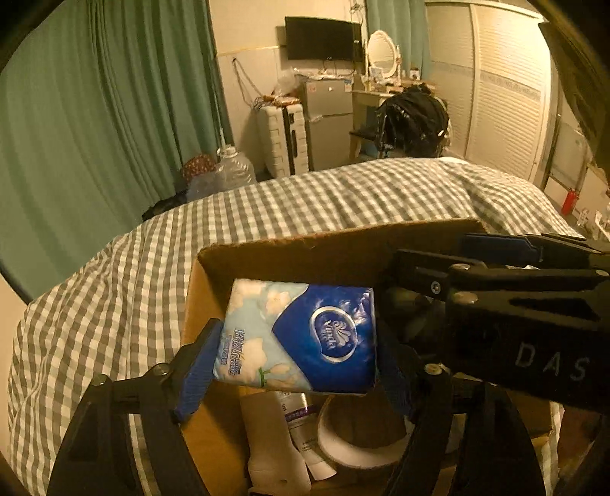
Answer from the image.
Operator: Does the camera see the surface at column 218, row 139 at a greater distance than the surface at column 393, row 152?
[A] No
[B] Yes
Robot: [B] Yes
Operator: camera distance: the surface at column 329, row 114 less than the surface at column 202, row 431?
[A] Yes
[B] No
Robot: [B] No
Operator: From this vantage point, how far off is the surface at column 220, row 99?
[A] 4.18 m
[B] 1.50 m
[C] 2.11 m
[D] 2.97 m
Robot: [B] 1.50 m
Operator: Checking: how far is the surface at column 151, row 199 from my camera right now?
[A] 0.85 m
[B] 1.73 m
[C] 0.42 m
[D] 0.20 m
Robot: [B] 1.73 m
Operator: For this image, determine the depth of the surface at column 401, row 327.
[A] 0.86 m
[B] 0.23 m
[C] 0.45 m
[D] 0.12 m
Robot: [D] 0.12 m
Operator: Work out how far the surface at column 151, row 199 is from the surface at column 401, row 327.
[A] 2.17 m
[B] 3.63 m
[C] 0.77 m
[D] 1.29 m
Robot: [A] 2.17 m
